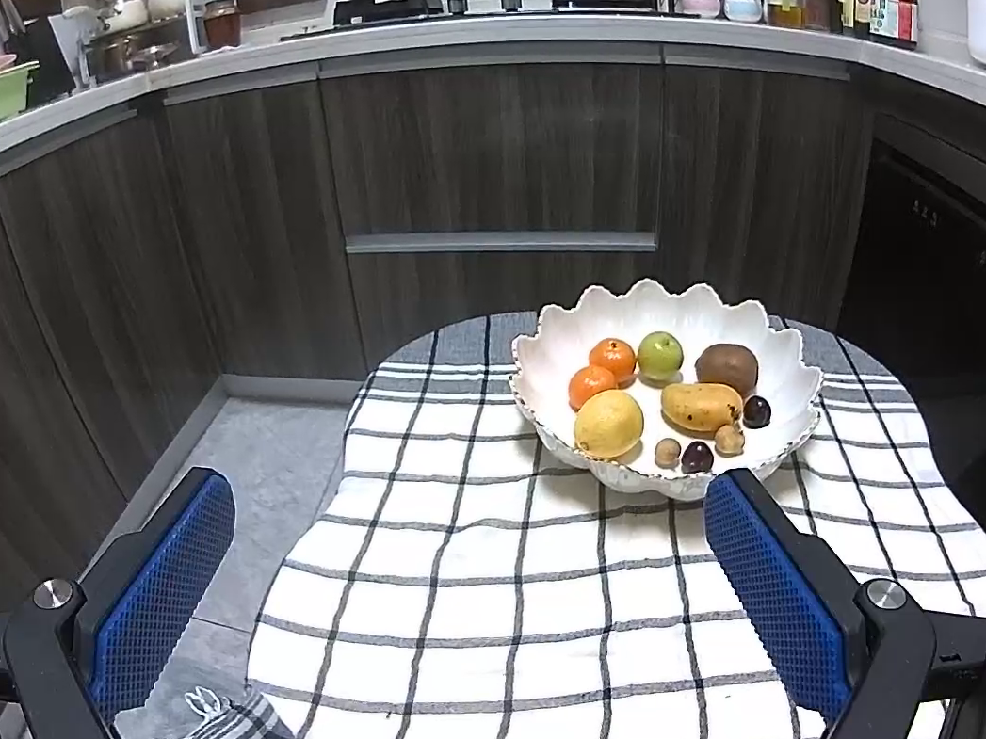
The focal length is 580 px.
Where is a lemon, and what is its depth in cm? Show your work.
Position in the image: (608, 423)
Opposite edges: (574, 425), (643, 425)
Size in pixels = 643 − 574 = 69 px
Physical size ≈ 5.7 cm
Depth = focal length × physical size ÷ size in pixels = 580 × 5.7 ÷ 69 = 47.9 cm
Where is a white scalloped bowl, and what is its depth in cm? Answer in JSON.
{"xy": [692, 316], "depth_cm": 58.9}
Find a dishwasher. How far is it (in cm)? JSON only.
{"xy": [933, 286], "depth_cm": 66.1}
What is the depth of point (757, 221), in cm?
97.1
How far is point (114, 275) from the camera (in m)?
0.938
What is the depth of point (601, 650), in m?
0.324
